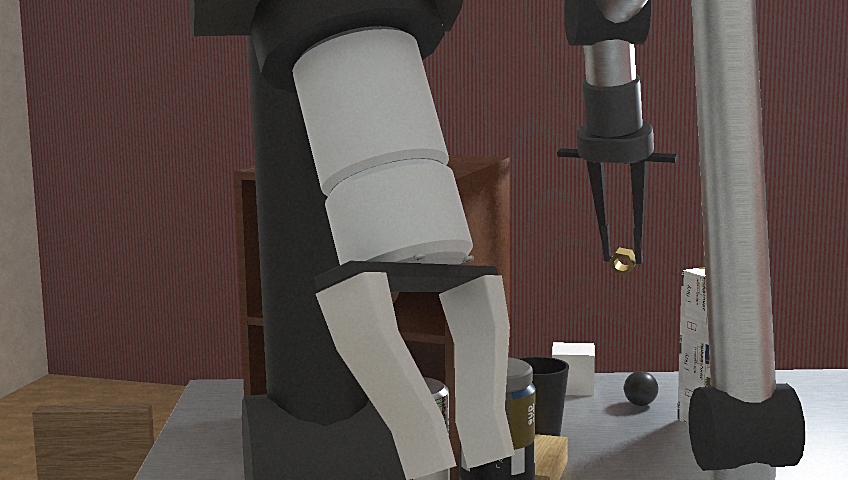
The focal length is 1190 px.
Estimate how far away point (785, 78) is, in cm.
360.6
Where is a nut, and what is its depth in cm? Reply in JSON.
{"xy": [620, 267], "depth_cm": 132.2}
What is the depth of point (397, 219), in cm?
47.9
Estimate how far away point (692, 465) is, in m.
1.204
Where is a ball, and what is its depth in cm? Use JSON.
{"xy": [641, 388], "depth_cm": 136.1}
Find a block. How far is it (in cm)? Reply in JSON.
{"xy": [578, 366], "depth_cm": 141.4}
